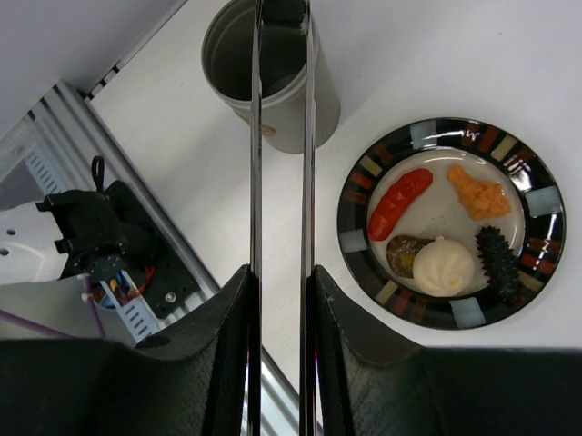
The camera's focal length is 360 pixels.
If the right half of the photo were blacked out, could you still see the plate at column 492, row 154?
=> No.
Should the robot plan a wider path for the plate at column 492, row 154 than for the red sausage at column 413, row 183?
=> Yes.
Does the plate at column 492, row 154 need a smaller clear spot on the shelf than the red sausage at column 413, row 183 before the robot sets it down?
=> No.
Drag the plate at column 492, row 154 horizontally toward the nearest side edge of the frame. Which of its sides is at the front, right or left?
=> Right.
